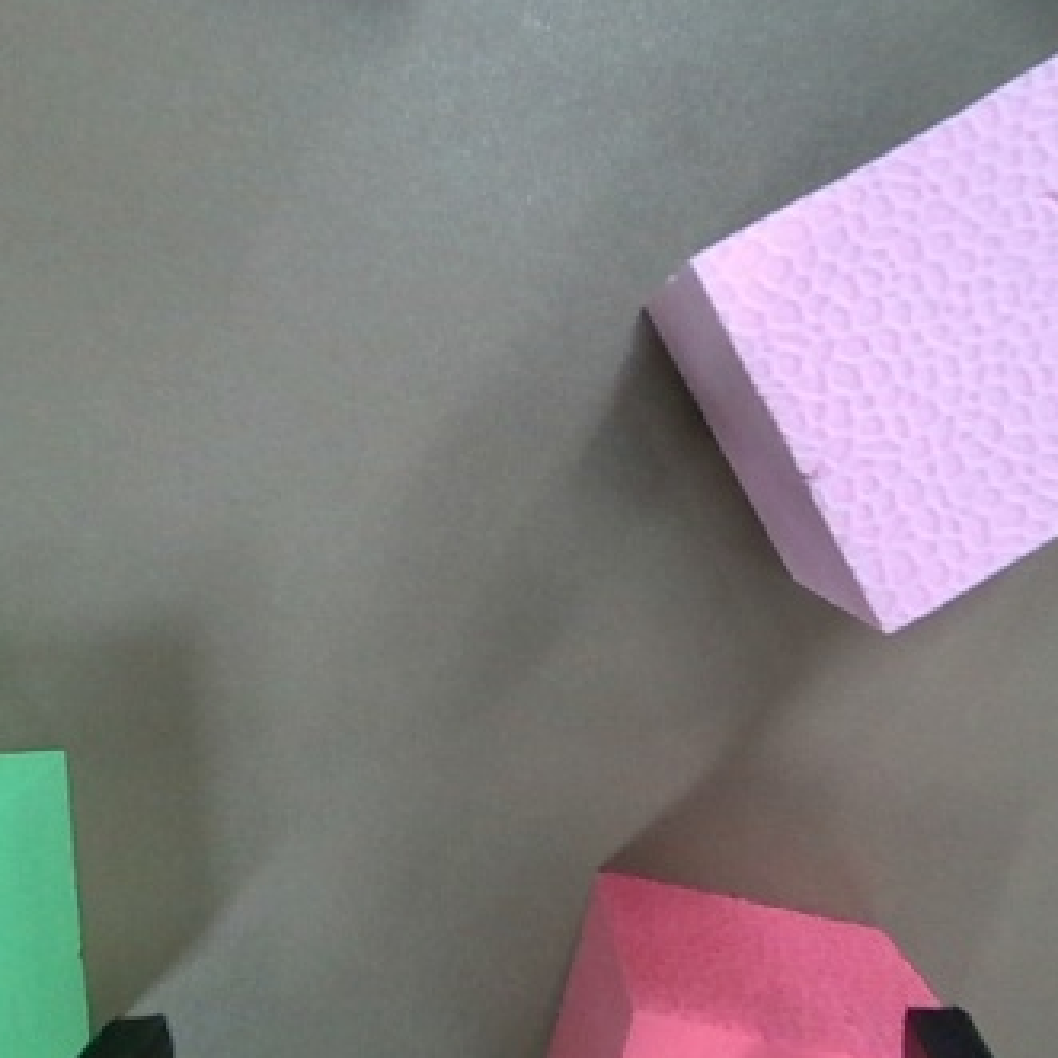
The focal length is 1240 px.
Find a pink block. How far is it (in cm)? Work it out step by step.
Pixel: (944, 356)
Endpoints: (852, 173), (1053, 536)
Size in the image = √((1053 − 852)² + (536 − 173)²) = 415 px
Physical size ≈ 5.9 cm
Depth = focal length × physical size / size in the image = 1240 × 5.9 / 415 = 17.6 cm
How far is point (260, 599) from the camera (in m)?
0.228
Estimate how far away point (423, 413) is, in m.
0.227
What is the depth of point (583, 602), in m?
0.235
